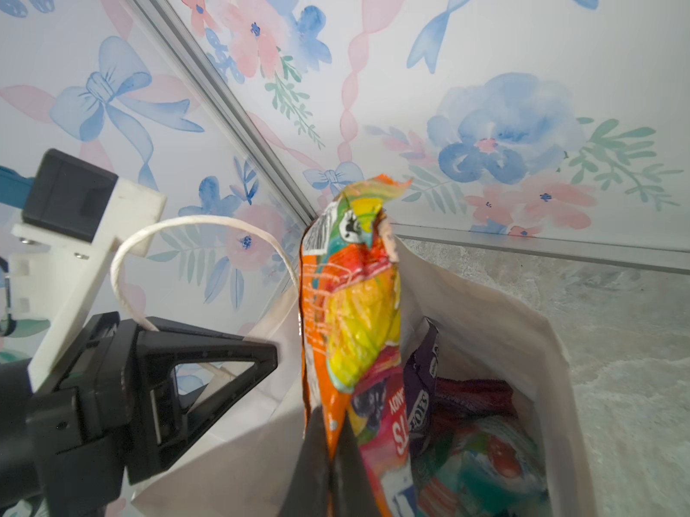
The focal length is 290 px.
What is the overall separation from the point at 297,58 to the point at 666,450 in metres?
0.540

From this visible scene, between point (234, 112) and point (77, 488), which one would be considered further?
point (234, 112)

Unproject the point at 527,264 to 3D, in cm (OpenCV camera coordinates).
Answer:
(24.3, 0.8, 40.1)

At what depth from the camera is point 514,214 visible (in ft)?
1.381

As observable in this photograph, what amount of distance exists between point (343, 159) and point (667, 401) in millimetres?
464

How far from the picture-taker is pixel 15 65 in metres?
0.308

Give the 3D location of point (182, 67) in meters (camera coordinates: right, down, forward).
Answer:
(-0.254, -0.279, 0.440)

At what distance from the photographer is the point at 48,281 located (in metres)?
0.124

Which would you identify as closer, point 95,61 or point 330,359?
point 330,359

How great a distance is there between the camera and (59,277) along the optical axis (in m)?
0.125

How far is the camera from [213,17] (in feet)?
1.269

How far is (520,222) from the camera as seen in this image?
42.6 cm

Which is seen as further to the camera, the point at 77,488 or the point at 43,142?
the point at 43,142

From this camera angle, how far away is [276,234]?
2.091 ft

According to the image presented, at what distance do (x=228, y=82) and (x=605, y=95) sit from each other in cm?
48.8

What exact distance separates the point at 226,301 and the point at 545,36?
1.868 feet

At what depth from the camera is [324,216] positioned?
94 mm
